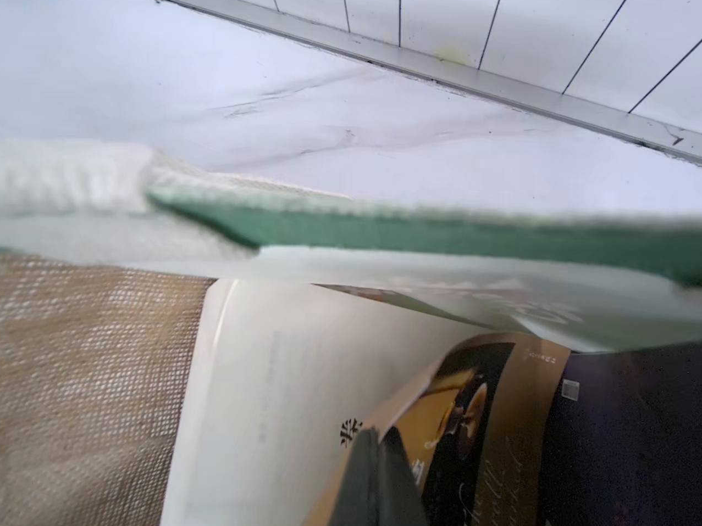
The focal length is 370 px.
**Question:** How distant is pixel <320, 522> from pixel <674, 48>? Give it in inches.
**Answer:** 13.2

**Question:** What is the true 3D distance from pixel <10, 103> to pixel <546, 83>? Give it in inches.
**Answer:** 19.5

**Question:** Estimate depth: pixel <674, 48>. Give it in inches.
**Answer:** 9.2

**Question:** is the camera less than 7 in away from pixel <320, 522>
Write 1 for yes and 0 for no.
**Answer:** 1

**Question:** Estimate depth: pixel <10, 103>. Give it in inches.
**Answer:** 14.2

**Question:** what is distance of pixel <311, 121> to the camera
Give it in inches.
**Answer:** 12.6

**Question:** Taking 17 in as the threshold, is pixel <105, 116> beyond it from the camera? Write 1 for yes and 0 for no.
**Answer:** 0

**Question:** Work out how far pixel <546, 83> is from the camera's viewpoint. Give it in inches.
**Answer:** 12.0

